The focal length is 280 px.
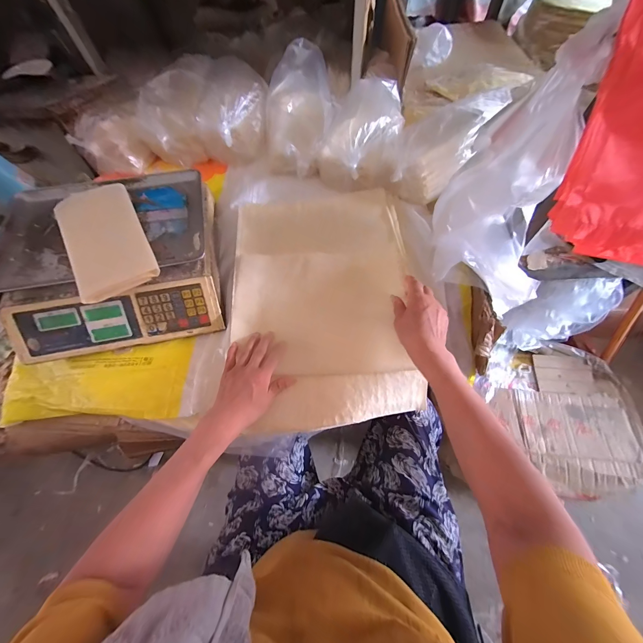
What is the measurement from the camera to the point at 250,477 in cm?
47.1

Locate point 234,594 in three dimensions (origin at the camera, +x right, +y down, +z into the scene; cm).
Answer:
(-8.1, 25.5, 25.7)

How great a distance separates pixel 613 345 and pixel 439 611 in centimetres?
89.2

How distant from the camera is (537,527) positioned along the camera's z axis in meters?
0.25

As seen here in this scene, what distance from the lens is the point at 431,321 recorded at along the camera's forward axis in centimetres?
37.2

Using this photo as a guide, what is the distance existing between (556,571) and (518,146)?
0.40m

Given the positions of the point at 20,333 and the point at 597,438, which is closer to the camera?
the point at 20,333

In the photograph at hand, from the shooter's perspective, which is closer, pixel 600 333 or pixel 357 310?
pixel 357 310

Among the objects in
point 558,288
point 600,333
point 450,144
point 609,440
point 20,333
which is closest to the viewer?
point 20,333

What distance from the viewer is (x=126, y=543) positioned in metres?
0.29

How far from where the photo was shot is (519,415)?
0.75 meters

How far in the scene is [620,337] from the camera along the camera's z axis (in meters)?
0.76

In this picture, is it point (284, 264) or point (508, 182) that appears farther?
point (284, 264)

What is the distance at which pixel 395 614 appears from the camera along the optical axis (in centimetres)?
28.6

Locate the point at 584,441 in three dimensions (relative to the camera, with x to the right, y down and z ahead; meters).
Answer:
(0.691, 0.316, 0.725)

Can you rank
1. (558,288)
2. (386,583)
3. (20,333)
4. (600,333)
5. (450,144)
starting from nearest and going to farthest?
(386,583), (20,333), (450,144), (558,288), (600,333)

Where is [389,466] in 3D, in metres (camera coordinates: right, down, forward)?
(0.118, 0.252, 0.480)

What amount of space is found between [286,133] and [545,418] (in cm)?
98.6

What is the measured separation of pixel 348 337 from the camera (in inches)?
18.51

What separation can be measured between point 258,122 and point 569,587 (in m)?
0.86

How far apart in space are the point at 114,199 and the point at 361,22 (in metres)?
0.66

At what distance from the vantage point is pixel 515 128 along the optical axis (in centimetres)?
30.7

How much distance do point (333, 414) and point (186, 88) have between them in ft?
2.63
